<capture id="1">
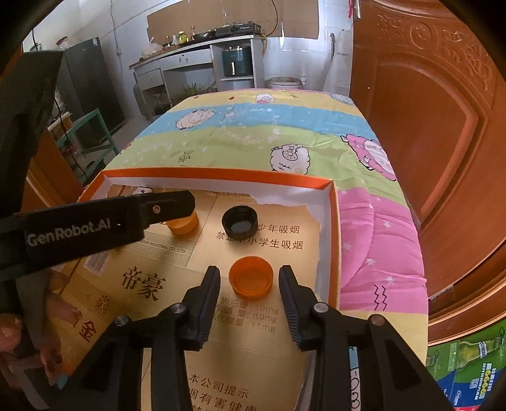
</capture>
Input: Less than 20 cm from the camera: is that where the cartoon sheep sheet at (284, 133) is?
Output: no
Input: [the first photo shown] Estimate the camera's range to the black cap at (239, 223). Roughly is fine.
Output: approximately 17 cm
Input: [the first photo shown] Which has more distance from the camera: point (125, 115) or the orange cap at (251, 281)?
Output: point (125, 115)
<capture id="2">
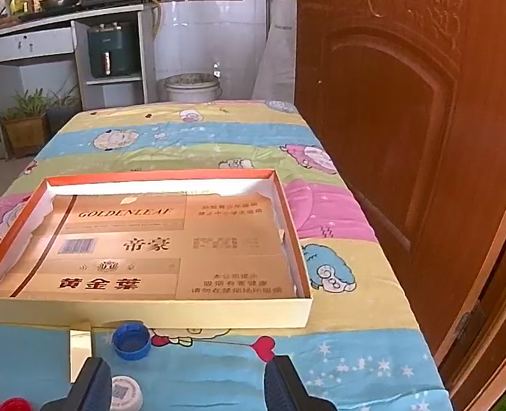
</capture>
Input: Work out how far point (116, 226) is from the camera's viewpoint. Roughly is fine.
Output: approximately 43 cm
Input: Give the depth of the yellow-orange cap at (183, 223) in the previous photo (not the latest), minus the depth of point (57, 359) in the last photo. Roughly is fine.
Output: -10 cm
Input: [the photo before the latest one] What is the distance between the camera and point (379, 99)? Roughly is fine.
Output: approximately 48 cm
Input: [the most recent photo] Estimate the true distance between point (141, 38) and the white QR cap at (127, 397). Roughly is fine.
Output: approximately 182 cm
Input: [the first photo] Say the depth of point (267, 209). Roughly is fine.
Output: approximately 18 cm
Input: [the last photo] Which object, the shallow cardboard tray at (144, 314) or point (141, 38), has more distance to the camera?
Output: point (141, 38)
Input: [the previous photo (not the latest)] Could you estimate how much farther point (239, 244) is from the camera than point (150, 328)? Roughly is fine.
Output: approximately 9 cm
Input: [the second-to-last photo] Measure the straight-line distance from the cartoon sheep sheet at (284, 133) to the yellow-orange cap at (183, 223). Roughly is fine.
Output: approximately 21 cm
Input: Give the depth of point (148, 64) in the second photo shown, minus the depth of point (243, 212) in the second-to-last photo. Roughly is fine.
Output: 170 cm
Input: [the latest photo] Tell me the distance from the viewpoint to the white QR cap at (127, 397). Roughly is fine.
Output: approximately 23 cm
